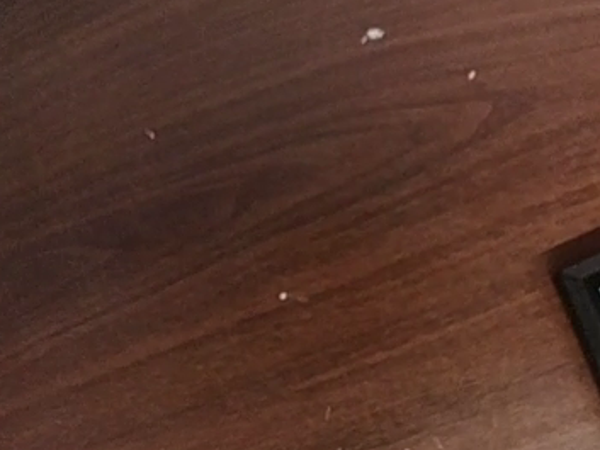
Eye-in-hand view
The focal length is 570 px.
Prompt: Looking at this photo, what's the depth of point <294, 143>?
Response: 28.0 cm.

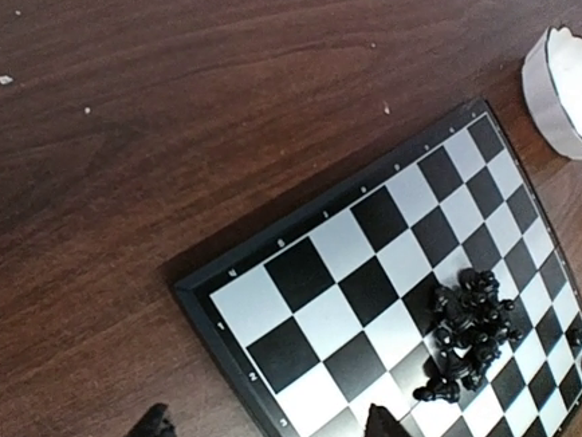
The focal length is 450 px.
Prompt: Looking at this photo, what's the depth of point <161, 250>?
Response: 23.5 cm.

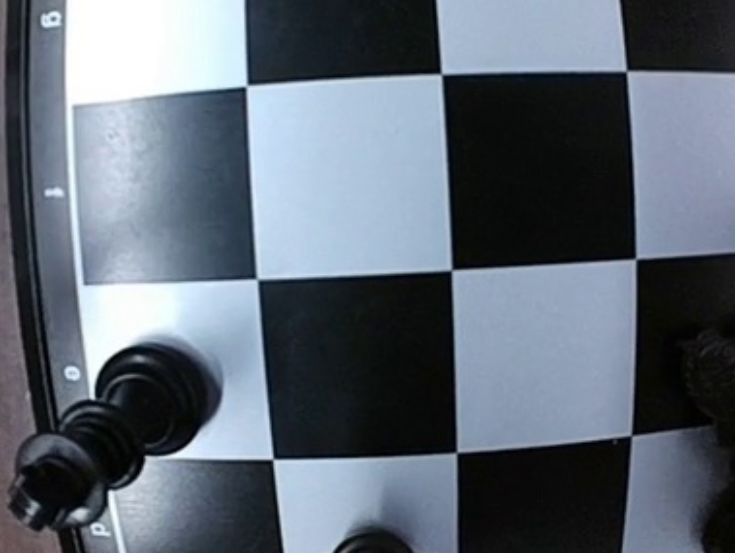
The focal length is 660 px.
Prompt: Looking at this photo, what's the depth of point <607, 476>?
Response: 11.0 cm.

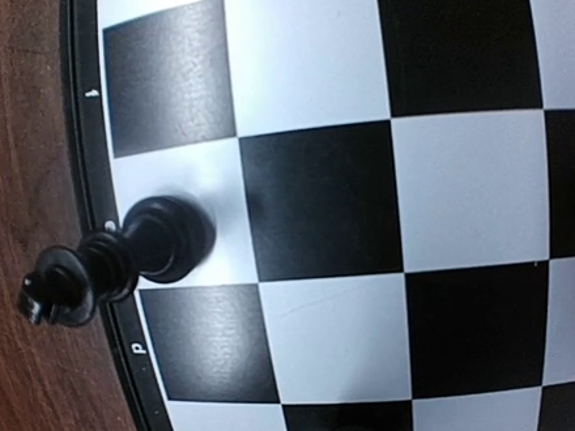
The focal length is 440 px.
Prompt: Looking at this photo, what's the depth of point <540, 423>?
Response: 8.8 cm.

